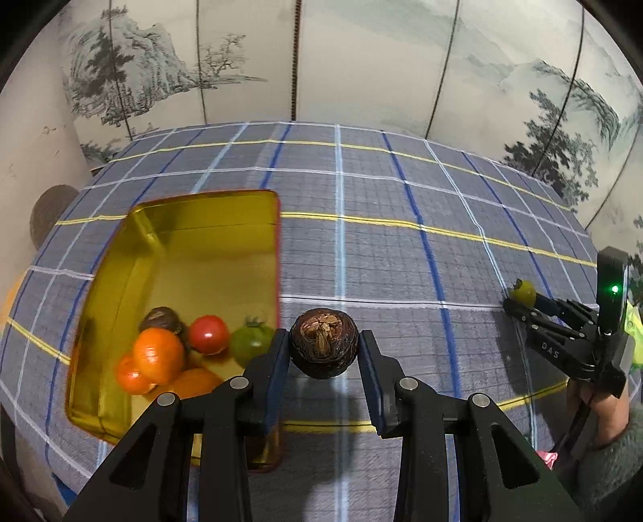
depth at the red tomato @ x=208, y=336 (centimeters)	16.5
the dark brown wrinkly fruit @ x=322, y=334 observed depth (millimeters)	105
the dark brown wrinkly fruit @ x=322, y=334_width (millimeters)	31
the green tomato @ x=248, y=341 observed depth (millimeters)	159
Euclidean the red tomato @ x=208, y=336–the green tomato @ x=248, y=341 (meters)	0.035
